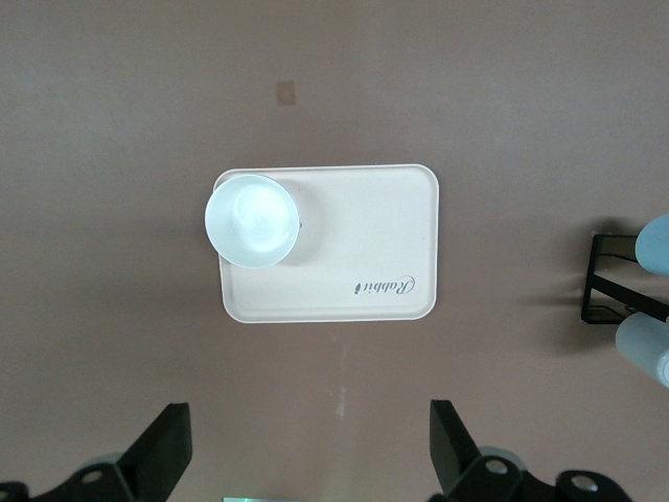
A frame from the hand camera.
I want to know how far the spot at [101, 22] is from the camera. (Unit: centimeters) Seen from the camera, the spot at [101, 22] lies at a depth of 51 cm.
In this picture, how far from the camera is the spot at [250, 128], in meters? The spot at [250, 128] is at a depth of 0.54 m.
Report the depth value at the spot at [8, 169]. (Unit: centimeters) The spot at [8, 169] has a depth from the camera of 55 cm.
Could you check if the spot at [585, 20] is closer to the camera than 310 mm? Nope.
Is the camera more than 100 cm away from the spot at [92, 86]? Nope.
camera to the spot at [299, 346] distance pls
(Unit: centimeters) Relative to the camera, the spot at [299, 346] sits at a depth of 61 cm.
